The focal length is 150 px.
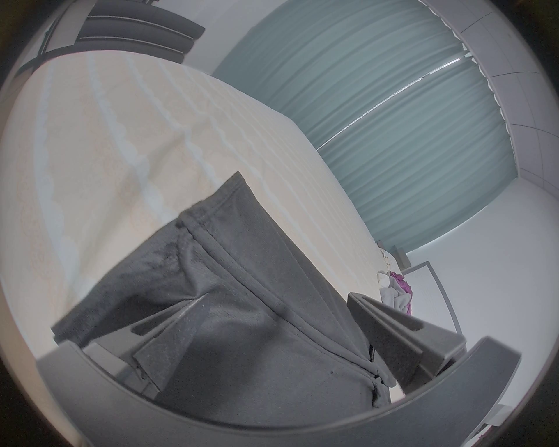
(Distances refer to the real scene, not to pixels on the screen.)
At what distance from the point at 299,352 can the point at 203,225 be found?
146mm

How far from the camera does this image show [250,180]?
0.21 meters

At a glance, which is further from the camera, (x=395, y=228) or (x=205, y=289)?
(x=395, y=228)

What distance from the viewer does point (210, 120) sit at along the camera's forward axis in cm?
20.5

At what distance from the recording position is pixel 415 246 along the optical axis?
1526 millimetres

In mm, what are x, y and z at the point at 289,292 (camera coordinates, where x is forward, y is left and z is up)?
(146, -11, -69)

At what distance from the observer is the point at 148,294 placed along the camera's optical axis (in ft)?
0.21

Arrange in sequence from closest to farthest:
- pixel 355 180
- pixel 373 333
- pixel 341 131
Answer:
pixel 373 333, pixel 341 131, pixel 355 180

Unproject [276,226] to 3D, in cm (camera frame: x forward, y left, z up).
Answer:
(18.9, 0.4, -0.3)

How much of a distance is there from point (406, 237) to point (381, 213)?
491mm

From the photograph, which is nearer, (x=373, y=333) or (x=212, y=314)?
(x=373, y=333)

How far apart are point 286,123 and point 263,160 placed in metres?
0.77

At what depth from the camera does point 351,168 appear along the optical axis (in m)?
1.42

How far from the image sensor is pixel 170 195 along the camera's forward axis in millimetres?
108

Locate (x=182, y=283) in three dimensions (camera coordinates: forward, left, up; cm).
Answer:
(8.4, 6.3, -3.9)

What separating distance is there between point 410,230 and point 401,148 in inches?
38.29

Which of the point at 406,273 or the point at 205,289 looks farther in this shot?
the point at 406,273

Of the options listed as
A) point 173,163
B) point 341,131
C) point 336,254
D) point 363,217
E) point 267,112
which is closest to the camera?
point 173,163

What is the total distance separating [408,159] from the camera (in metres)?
1.16

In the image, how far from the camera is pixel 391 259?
125.4 cm

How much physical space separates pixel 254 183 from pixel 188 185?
0.346ft

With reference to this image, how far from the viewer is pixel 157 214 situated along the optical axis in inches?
3.69

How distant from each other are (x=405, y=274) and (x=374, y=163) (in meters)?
1.27
